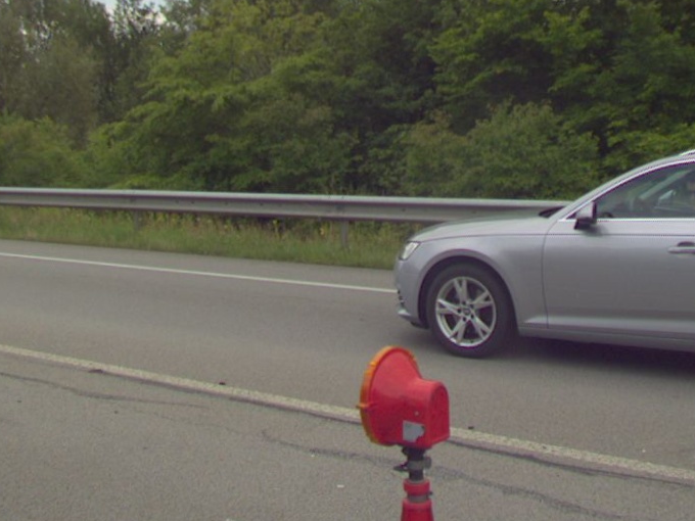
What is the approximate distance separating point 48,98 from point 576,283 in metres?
45.6

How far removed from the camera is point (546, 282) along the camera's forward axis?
6.70 meters

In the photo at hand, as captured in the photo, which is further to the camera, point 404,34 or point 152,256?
point 404,34

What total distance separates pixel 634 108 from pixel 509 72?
7.11ft

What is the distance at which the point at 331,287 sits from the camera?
10614 millimetres

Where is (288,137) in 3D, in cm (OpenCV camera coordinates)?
(-109, -223, 1884)

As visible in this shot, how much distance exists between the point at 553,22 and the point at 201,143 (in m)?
9.54

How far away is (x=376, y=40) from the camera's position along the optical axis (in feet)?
67.7

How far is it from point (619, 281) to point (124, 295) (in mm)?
5547

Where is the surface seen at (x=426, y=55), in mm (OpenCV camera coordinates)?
(1590, -3996, 20194)

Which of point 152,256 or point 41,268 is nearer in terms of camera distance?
point 41,268

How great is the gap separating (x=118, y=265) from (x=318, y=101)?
979cm

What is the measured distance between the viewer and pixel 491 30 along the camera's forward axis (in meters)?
17.7

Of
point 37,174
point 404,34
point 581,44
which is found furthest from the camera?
point 37,174

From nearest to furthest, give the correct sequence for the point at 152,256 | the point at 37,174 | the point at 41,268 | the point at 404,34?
1. the point at 41,268
2. the point at 152,256
3. the point at 404,34
4. the point at 37,174

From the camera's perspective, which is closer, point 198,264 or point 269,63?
point 198,264

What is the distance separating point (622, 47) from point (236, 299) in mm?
11653

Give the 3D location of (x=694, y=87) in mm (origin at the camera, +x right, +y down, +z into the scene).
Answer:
(5608, -2721, 16349)

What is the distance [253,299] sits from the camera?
32.2 feet

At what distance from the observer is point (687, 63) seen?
16.4 metres

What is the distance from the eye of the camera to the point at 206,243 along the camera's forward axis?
15591 millimetres

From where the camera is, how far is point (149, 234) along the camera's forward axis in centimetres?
1747

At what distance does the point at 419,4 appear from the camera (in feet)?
65.6
